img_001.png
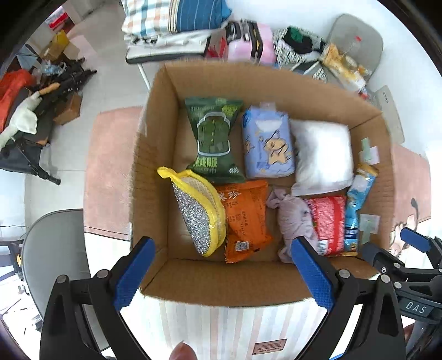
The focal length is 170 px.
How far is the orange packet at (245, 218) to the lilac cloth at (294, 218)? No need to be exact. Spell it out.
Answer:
sixty-nine millimetres
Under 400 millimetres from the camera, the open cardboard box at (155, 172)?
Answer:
yes
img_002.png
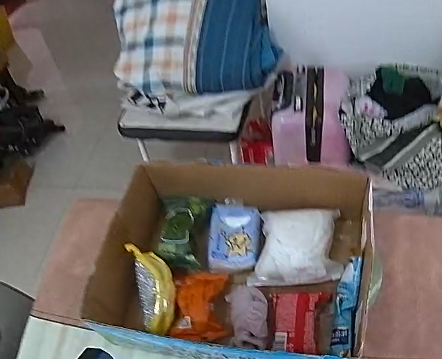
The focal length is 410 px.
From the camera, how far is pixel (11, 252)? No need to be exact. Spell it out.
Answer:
one thousand six hundred sixty-nine millimetres
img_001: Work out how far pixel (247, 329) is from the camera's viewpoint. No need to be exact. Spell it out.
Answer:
two hundred forty-four millimetres
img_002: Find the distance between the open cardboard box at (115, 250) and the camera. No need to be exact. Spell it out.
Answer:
five hundred forty-nine millimetres
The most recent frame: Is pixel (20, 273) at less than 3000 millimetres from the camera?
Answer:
yes
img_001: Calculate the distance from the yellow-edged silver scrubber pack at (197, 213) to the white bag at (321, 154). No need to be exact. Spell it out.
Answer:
one hundred eighty-one millimetres
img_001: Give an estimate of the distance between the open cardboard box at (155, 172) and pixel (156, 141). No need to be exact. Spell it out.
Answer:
thirty-five millimetres
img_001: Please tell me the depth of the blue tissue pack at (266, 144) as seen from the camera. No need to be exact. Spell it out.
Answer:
two hundred thirty-two millimetres
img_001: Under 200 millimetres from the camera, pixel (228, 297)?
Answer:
yes
